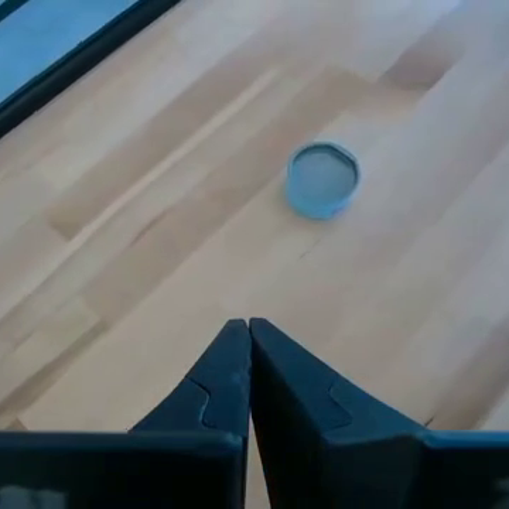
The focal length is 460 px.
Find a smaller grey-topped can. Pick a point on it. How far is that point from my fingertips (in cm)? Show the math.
Where the fingertips would meet: pixel (241, 338), depth ≈ 11.0 cm
Smaller grey-topped can: pixel (323, 171), depth ≈ 42.1 cm
Ahead = object depth - fingertip depth = 42.1 - 11.0 = 31.1 cm
Right of the fingertips ≈ 10.4 cm
Down from the fingertips ≈ -9.9 cm
Distance = sqrt(ahead^2 + right^2 + down^2) = sqrt(31.1^2 + 10.4^2 + (-9.9)^2) = 34.3 cm
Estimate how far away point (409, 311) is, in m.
0.395
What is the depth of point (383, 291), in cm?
40.3
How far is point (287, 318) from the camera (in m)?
0.399
